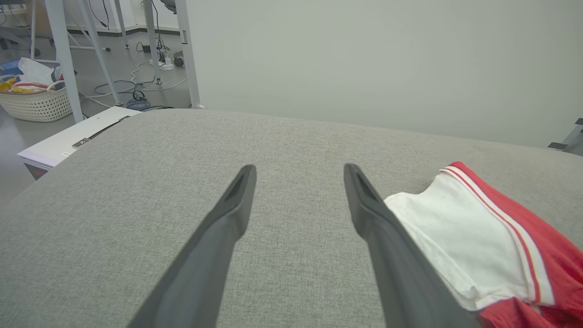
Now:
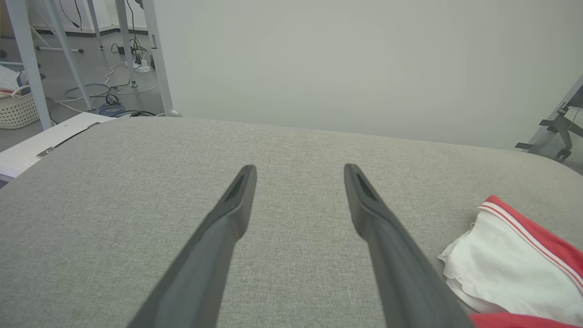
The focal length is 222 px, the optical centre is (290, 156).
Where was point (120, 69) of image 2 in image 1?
[145, 66]
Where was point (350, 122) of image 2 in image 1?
[376, 118]
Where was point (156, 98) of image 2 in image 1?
[180, 94]
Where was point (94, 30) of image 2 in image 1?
[121, 29]
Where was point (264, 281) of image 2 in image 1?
[309, 266]
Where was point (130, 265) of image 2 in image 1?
[178, 245]
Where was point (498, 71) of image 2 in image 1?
[534, 67]
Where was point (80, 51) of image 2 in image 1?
[107, 49]
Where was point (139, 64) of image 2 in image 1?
[163, 61]
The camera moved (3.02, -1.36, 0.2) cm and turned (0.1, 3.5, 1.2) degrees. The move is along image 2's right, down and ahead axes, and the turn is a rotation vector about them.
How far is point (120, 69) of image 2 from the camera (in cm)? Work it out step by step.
In image 1: (145, 66)
Lens distortion: small
With the camera's turn undone = (145, 66) rotated by (-0.1, -3.5, -1.2) degrees = (123, 66)
Parallax in x = 123 − 120 = 3 px, too small to triangulate
Depth ≈ 160.7 cm
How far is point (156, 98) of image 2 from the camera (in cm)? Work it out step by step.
In image 1: (180, 94)
Lens distortion: small
With the camera's turn undone = (180, 94) rotated by (-0.1, -3.5, -1.2) degrees = (161, 95)
Parallax in x = 161 − 156 = 5 px, too small to triangulate
Depth ≈ 129.6 cm
